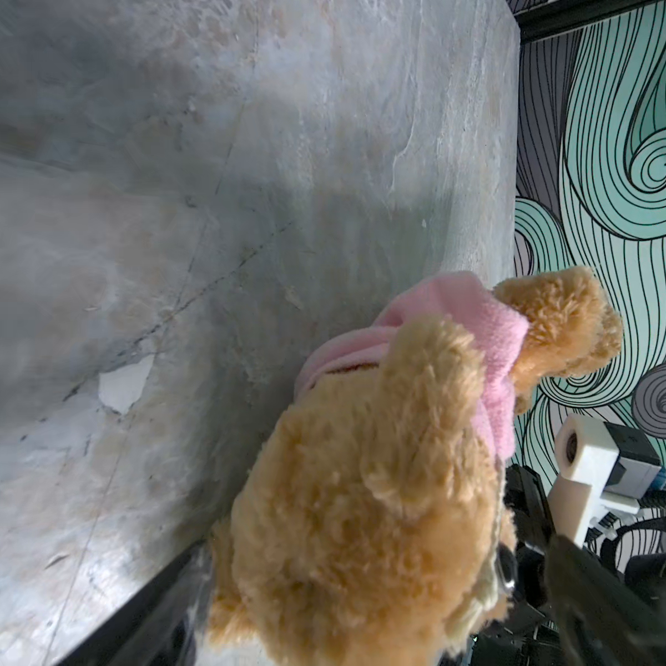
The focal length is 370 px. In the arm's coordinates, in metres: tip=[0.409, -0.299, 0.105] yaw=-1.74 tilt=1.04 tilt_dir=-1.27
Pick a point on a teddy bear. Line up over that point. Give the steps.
Teddy bear: pixel (366, 535)
Where the gripper would land: (277, 517)
Gap right in the image ≈ 0.008 m
Gap up in the image ≈ -0.002 m
Image right, in the arm's axes = (cos(yaw), sin(yaw)) = (cos(-1.74), sin(-1.74)) = (-0.168, -0.986)
Image up, in the arm's axes = (-sin(yaw), cos(yaw)) = (0.986, -0.168)
Move = gap right × image right + gap up × image up = 0.008 × (-0.168, -0.986) + (-0.002) × (0.986, -0.168) = (-0.003, -0.008) m
New position = tip + move = (0.409, -0.299) + (-0.003, -0.008) = (0.406, -0.307) m
Length of the move = √((-0.003)² + (-0.008)²) = 0.009 m
Already lined up (within 0.02 m)? 0.009 < 0.02, so yes
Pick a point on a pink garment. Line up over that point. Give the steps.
Pink garment: pixel (454, 294)
Where the gripper would land: (277, 517)
Gap right in the image ≈ 0.082 m
Gap up in the image ≈ 0.066 m
Image right, in the arm's axes = (cos(yaw), sin(yaw)) = (cos(-1.74), sin(-1.74)) = (-0.168, -0.986)
Image up, in the arm's axes = (-sin(yaw), cos(yaw)) = (0.986, -0.168)
Move = gap right × image right + gap up × image up = 0.082 × (-0.168, -0.986) + 0.066 × (0.986, -0.168) = (0.051, -0.092) m
New position = tip + move = (0.409, -0.299) + (0.051, -0.092) = (0.460, -0.391) m
Length of the move = √(0.051² + (-0.092)²) = 0.105 m
Already lined up (within 0.02 m)? 0.105 ≥ 0.02, so no
